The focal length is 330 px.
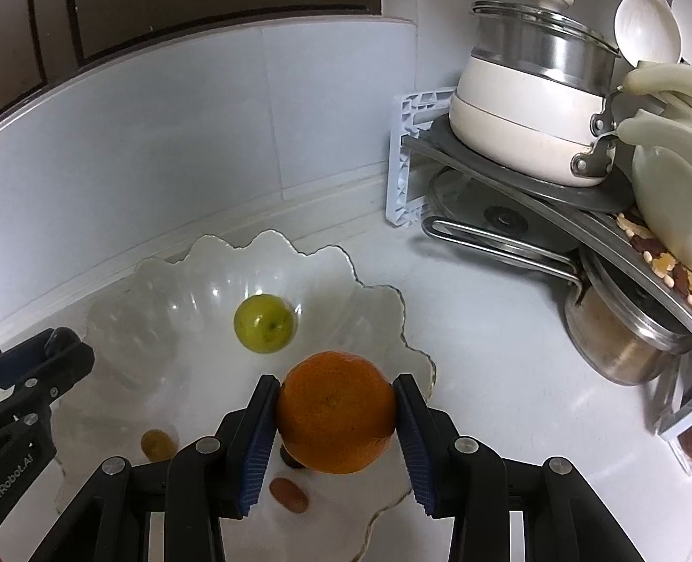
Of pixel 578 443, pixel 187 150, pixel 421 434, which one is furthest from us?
pixel 187 150

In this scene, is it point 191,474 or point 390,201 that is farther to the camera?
point 390,201

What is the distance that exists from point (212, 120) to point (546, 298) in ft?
1.278

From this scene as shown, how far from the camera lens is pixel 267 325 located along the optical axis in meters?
0.245

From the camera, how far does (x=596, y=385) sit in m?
0.238

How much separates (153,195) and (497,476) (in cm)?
33.7

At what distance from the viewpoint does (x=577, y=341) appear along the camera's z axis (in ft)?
0.863

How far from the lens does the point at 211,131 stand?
0.272m

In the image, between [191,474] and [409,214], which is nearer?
[191,474]

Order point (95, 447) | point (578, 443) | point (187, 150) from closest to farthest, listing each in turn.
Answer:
1. point (95, 447)
2. point (578, 443)
3. point (187, 150)

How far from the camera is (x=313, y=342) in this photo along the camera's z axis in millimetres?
266

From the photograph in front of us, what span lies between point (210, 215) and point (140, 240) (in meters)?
0.082

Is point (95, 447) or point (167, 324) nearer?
point (95, 447)

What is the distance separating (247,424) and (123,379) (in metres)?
0.219

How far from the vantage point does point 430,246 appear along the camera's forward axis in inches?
14.95

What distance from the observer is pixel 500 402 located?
9.36 inches

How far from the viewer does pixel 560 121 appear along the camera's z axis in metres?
0.194

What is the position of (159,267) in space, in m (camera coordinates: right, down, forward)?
(-0.169, -0.014, 0.265)

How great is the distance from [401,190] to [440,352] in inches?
7.15

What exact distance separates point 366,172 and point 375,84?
11.4cm

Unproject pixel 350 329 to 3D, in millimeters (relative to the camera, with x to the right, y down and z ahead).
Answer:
(4, 37, 252)

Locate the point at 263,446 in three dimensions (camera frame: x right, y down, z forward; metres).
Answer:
(-0.024, 0.049, 0.086)

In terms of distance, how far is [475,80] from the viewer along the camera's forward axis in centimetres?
23.4
